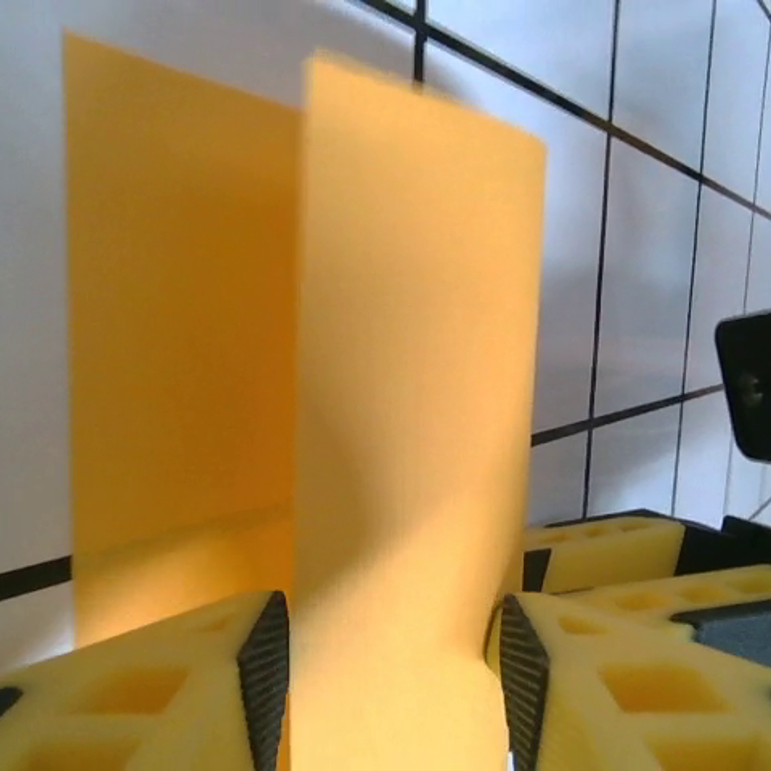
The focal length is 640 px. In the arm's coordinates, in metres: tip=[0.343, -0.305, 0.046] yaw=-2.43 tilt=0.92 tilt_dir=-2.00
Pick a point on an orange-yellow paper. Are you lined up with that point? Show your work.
Orange-yellow paper: pixel (423, 188)
Spot straight below the gripper: (339, 597)
Offset right in the picture ≈ 0.015 m
Offset up in the picture ≈ 0.065 m
Picture right, in the arm's axes = (cos(yaw), sin(yaw)) = (cos(-2.43), sin(-2.43)) = (-0.757, -0.653)
Picture up, in the arm's axes = (-sin(yaw), cos(yaw)) = (0.653, -0.757)
Move = offset right × picture right + offset up × picture up = 0.015 × (-0.757, -0.653) + 0.065 × (0.653, -0.757) = (0.031, -0.059) m
Target = tip + move = (0.343, -0.305) + (0.031, -0.059) = (0.374, -0.364) m
Length of the move = √(0.031² + (-0.059)²) = 0.067 m
Lined up (within 0.02 m)? 0.067 ≥ 0.02, so no
